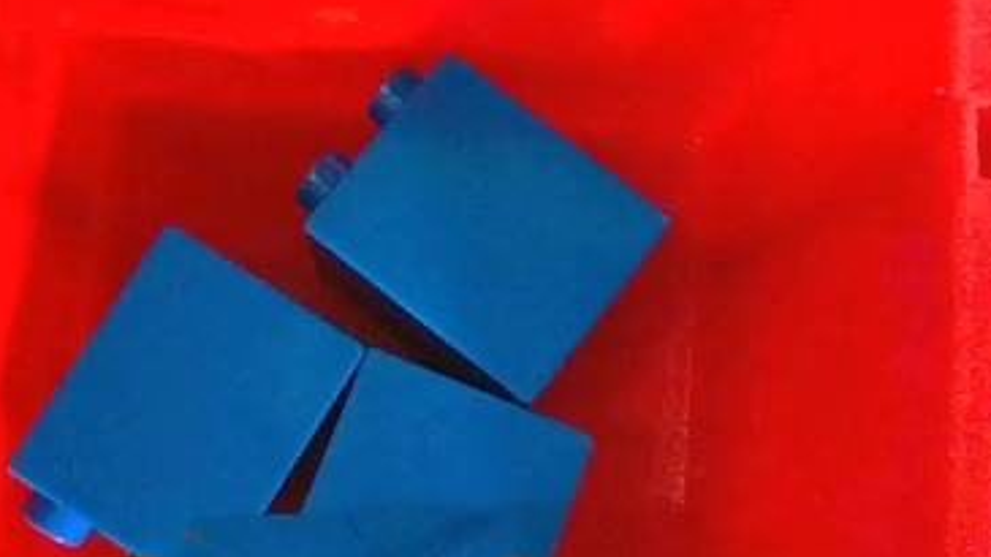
Input: the blue lego at x=471, y=224, width
Output: I'd put it at 3.8cm.
Input: dist the blue brick at x=422, y=441 to the blue lego at x=471, y=224?
Output: About 2.9cm.
Input: How far away does the blue brick at x=422, y=441 sit from the point where this was shot?
Output: Approximately 13.6cm.
